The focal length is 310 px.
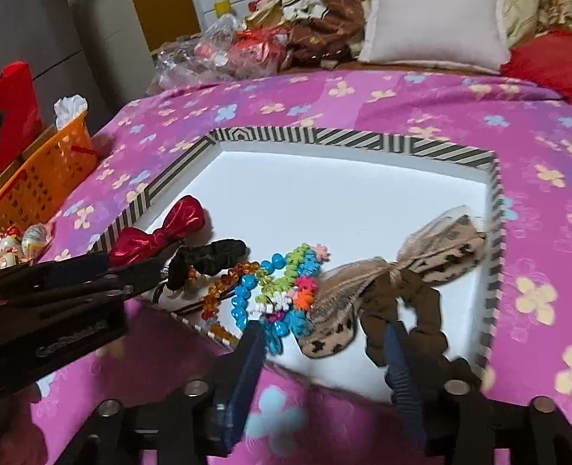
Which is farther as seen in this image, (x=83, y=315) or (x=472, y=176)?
(x=472, y=176)

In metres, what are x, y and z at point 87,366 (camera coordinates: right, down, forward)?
(-0.177, 0.111, 0.207)

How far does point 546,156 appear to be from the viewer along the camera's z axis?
0.255 m

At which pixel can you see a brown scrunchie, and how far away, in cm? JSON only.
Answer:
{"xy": [397, 291], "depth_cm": 16.1}

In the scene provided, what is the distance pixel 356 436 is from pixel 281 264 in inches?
5.16

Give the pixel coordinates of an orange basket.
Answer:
[44,167]

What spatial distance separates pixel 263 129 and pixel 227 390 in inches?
12.11

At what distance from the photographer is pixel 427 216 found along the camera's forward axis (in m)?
0.231

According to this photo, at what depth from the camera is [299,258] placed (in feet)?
0.702

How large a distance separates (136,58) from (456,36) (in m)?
1.419

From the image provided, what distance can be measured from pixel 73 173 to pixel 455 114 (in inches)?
26.33

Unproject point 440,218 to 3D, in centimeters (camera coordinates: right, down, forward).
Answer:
(9.6, -1.0, 17.4)

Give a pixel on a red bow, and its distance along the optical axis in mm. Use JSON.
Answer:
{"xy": [159, 234], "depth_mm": 259}

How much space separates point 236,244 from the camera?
0.238 meters

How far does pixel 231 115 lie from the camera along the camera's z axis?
50.4 centimetres

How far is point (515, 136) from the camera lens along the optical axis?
0.967ft

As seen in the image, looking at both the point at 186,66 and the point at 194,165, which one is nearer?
the point at 194,165

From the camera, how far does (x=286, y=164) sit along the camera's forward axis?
0.332 metres

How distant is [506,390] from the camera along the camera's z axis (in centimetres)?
12.4

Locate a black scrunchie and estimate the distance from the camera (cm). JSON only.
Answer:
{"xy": [208, 259], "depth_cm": 22.5}

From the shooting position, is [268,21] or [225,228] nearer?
[225,228]
